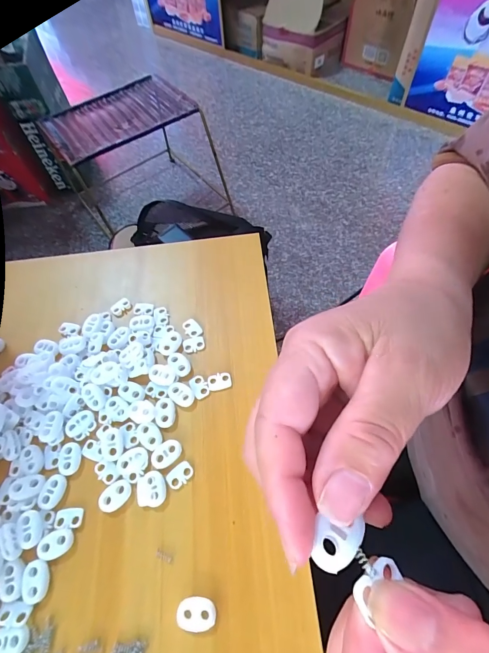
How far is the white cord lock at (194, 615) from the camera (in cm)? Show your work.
Endpoints: (176, 615), (216, 615)
Physical size ~ 2.4 cm
Size in the image = 216 - 176 = 40 px
Focal length ~ 330 px
Distance from the camera = focal length * physical size / size in the image = 330 * 2.4 / 40 = 19.8 cm
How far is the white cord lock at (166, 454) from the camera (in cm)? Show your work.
Endpoints: (153, 466), (179, 442)
Physical size ~ 2.6 cm
Size in the image = sqrt((179 - 153)**2 + (466 - 442)**2) = 35 px
Distance from the camera = focal length * physical size / size in the image = 330 * 2.6 / 35 = 24.5 cm
